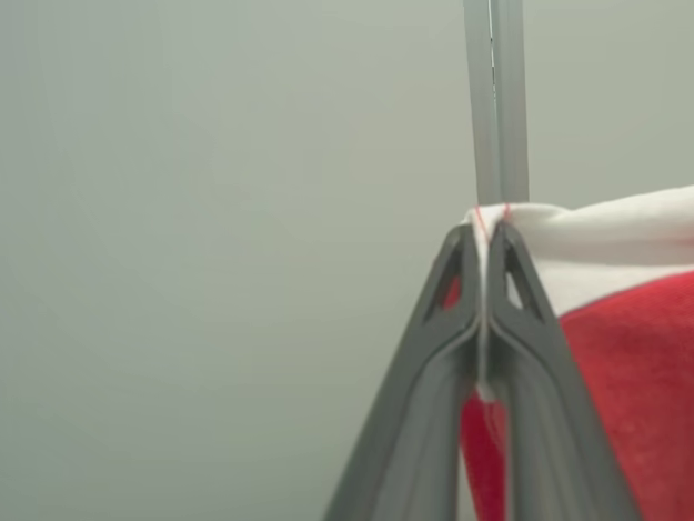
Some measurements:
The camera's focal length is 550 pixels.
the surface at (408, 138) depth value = 55.4 centimeters
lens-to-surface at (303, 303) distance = 60.1 centimeters
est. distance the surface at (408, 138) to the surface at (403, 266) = 13.9 centimeters
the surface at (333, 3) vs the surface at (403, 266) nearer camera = the surface at (333, 3)
